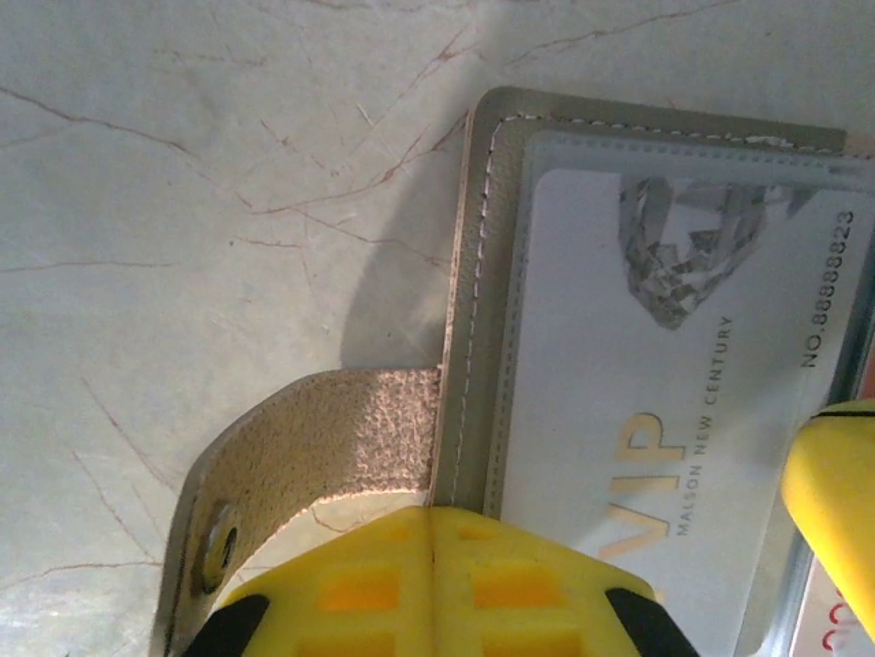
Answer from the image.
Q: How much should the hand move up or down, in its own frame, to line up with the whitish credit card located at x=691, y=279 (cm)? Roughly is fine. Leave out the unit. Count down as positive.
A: -4
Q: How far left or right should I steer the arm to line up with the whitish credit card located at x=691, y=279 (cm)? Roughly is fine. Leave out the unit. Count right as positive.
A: 4
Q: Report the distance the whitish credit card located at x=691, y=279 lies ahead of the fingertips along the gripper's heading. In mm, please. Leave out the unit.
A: 6
